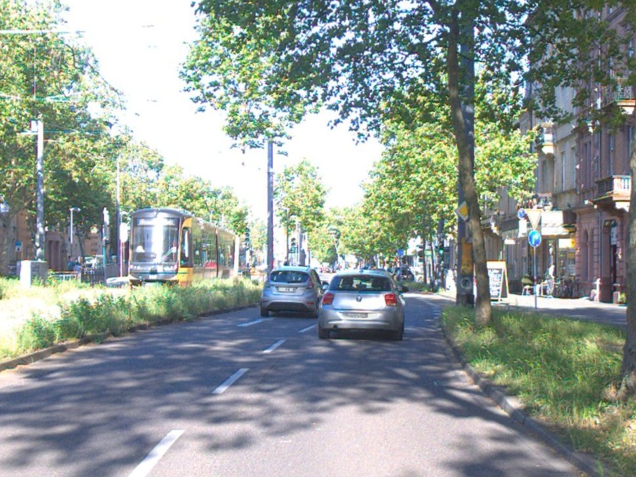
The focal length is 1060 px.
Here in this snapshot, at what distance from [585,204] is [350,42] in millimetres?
30699

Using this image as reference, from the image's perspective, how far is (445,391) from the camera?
13208mm

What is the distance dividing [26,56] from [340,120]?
17.3 meters

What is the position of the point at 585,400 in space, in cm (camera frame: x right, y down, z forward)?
(253, 146, 993)

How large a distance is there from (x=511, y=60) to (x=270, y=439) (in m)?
18.1

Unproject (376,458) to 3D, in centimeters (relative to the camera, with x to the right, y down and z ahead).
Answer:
(47, 170, 853)

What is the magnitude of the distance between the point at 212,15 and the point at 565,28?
702 centimetres

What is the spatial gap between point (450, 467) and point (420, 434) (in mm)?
1576

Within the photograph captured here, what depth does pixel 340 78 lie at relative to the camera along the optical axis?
2504 centimetres

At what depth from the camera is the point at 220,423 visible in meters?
10.3

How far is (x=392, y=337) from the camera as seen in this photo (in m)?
22.6

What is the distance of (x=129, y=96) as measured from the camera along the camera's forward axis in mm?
80037

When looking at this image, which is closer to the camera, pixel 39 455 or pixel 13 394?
pixel 39 455

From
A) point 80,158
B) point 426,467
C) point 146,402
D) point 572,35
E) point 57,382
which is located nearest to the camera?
point 426,467

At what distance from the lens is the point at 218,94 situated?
41452 mm

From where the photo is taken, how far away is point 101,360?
16359 millimetres

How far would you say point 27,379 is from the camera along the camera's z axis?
45.6 feet

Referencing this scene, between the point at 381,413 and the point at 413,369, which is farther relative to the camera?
the point at 413,369

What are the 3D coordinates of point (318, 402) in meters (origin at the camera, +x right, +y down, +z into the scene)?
(0.01, 1.78, 11.99)

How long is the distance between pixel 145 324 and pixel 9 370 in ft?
29.8

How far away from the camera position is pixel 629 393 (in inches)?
403

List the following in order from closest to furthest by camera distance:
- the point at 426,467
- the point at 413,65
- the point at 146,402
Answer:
the point at 426,467
the point at 146,402
the point at 413,65

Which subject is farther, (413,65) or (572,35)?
(413,65)
